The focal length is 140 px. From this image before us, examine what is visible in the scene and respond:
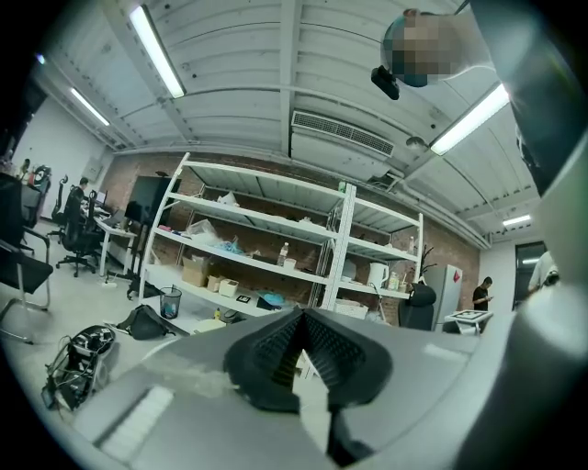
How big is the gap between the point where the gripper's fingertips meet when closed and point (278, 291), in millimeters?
1730

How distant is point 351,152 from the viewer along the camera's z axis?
1.473 metres

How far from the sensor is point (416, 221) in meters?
1.303

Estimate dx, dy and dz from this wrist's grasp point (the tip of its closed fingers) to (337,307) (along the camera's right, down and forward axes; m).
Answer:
(0.348, 0.569, 1.025)

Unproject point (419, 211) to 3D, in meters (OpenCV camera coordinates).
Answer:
(2.294, -0.506, 2.097)

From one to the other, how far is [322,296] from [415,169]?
7.191ft

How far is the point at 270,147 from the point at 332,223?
1.669m

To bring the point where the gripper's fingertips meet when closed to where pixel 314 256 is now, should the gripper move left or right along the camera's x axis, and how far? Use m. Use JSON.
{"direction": "right", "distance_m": 0.218}

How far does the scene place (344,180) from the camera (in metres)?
1.918

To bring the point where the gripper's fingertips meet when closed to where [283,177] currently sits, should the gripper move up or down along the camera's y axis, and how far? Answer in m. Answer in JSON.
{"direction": "up", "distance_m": 0.637}

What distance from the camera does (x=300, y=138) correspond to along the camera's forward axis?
4.766ft

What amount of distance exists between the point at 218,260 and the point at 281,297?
1027mm

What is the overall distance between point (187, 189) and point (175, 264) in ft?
3.901

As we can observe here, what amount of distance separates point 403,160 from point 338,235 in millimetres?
1692

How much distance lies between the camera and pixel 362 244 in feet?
4.009

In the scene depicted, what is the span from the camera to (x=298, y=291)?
5.657 ft

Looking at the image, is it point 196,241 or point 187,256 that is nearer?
point 196,241

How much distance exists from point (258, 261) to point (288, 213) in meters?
0.907

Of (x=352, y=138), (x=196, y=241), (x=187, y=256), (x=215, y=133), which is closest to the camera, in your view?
(x=196, y=241)

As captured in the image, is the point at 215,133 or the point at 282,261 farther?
the point at 215,133

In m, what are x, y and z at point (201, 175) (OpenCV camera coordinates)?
(-1.274, -0.834, 1.538)

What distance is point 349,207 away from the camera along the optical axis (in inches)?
49.54

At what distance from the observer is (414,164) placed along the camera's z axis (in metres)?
1.500

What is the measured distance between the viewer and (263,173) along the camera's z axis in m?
1.256

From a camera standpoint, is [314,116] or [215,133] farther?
[215,133]

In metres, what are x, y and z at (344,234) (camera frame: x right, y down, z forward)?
(0.430, -0.034, 1.220)

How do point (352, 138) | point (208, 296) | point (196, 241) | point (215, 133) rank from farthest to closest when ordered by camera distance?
point (215, 133) → point (352, 138) → point (196, 241) → point (208, 296)
